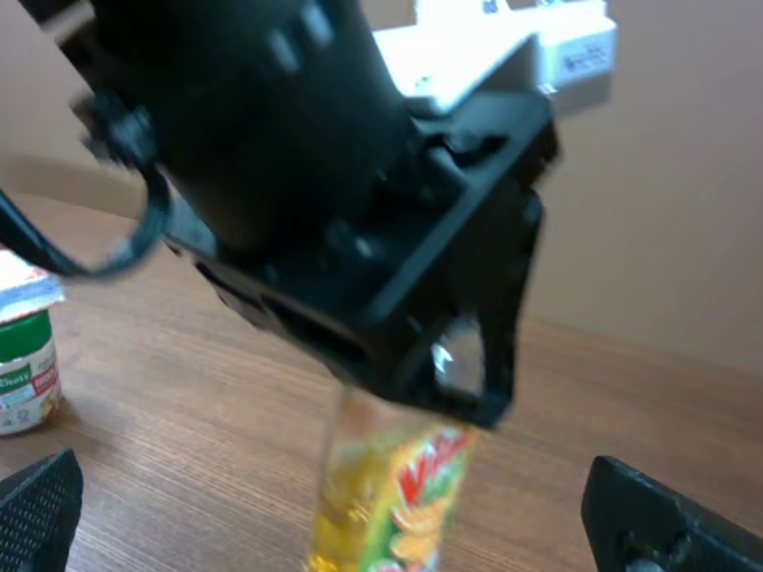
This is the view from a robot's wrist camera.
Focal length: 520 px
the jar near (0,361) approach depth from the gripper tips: 0.21 metres.
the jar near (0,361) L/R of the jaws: Left.
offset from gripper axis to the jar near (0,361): Left by 0.21 metres, down by 0.11 metres.
